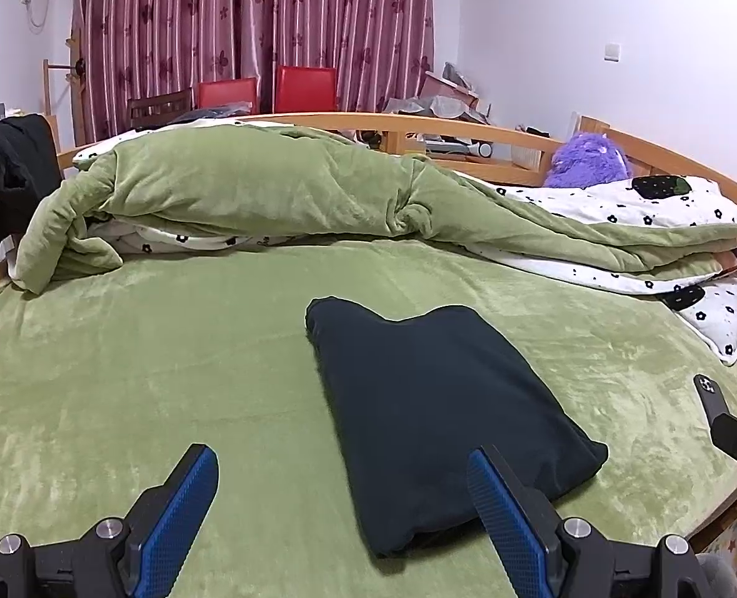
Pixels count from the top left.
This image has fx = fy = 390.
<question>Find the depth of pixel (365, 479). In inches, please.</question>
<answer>About 12.2 in from the camera.</answer>
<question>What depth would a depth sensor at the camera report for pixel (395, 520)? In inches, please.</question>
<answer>About 10.7 in.</answer>
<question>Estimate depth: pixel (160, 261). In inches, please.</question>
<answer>Roughly 29.4 in from the viewpoint.</answer>
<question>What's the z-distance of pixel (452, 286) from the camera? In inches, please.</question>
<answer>The depth is 28.2 in.</answer>
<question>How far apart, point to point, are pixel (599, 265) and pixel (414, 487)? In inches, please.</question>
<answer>Somewhere around 30.2 in.</answer>
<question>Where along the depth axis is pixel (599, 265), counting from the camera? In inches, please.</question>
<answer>Roughly 31.6 in.</answer>
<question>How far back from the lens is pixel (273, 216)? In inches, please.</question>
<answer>Roughly 29.6 in from the viewpoint.</answer>
